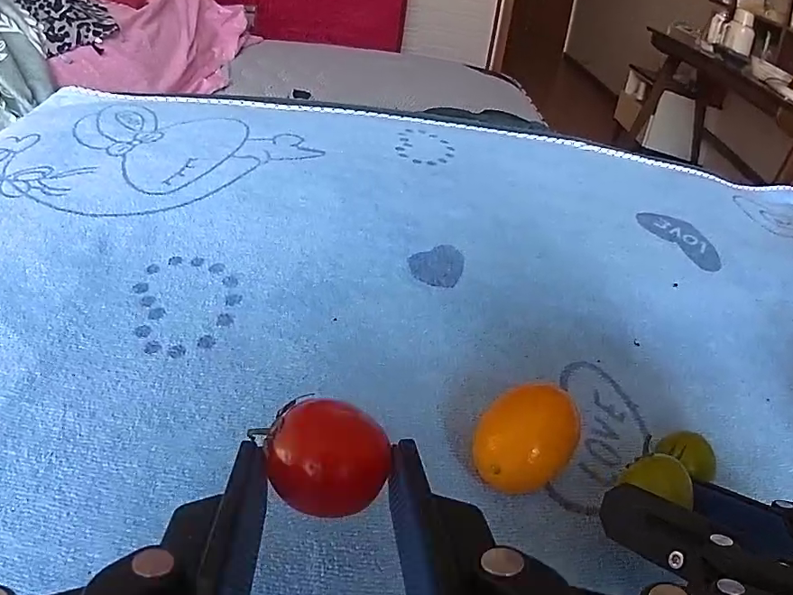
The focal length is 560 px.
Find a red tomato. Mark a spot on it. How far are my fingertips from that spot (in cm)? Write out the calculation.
Where the fingertips would meet: pixel (326, 460), depth ≈ 13.1 cm
Red tomato: pixel (330, 459), depth ≈ 11.2 cm
Ahead = object depth - fingertip depth = 11.2 - 13.1 = -1.9 cm
Right of the fingertips ≈ 0.1 cm
Down from the fingertips ≈ -0.5 cm
Straight-line distance = √(ahead² + right² + down²) = √((-1.9)² + 0.1² + (-0.5)²) = 2.0 cm
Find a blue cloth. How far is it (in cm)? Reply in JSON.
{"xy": [54, 357], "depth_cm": 21.1}
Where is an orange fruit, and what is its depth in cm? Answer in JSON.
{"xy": [525, 438], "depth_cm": 17.5}
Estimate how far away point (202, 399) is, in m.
0.205
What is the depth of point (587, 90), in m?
3.640
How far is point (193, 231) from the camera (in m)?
0.288
